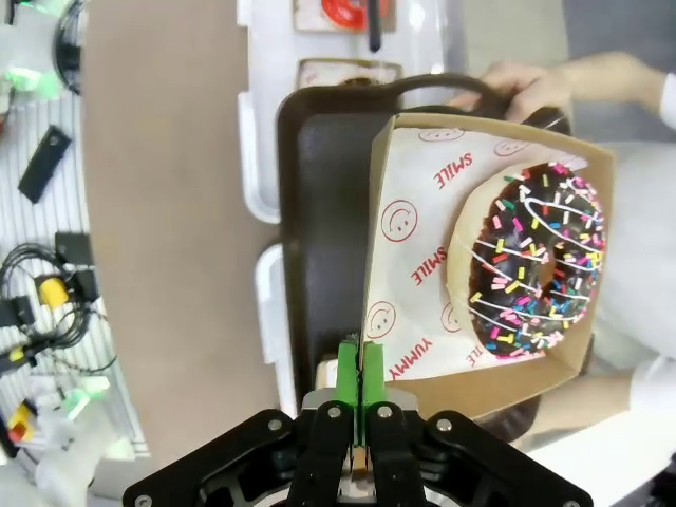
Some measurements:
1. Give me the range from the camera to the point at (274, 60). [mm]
469 mm.
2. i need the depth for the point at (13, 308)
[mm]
601 mm.
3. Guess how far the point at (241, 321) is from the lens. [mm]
565 mm.
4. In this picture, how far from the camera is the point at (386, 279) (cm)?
15.3 cm.
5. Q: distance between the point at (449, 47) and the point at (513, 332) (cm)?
49.2 cm.
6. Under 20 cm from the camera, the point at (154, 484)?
Yes.
